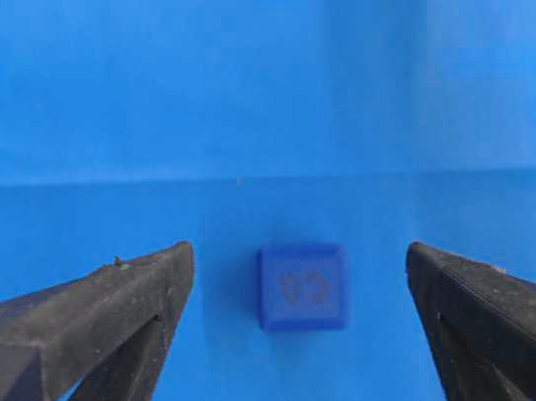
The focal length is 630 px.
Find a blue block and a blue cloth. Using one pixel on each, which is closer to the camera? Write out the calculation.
Blue block: pixel (302, 285), depth: about 28.1 cm
Blue cloth: pixel (300, 99), depth: about 32.7 cm
Compare the depths: 28.1 < 32.7
Closer to the camera: blue block
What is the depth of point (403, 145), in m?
0.329
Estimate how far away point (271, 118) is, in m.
0.327
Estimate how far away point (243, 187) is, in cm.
32.6
